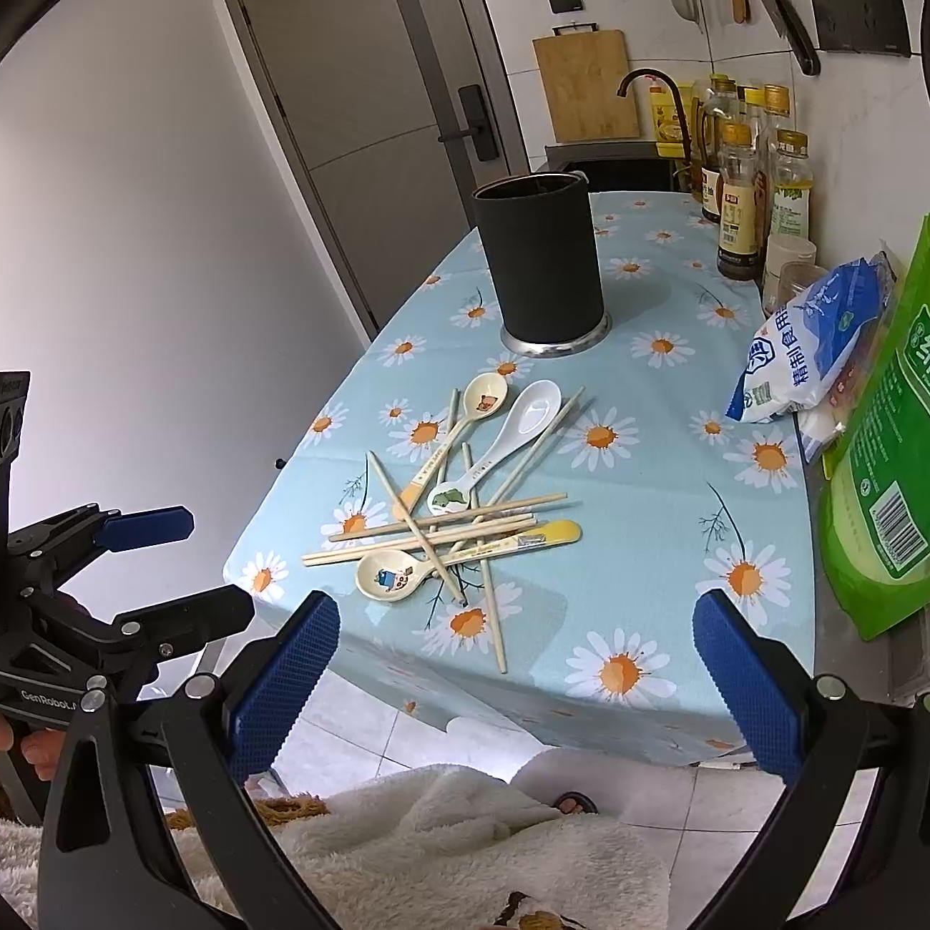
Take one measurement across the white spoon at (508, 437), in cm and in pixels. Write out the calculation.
Real span ≈ 13.8 cm
Opposite edges: (439, 514), (557, 384)
Span in the image = √((557 - 439)² + (514 - 384)²) = 176 px
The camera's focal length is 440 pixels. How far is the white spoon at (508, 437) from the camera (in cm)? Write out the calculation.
Depth = focal length · real span / span in the image = 440 · 13.8 / 176 = 34.5 cm
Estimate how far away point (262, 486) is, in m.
1.528
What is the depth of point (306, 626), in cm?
9.1
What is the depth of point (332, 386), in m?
1.842
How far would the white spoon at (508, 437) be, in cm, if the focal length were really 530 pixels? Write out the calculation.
Depth = focal length · real span / span in the image = 530 · 13.8 / 176 = 41.6 cm
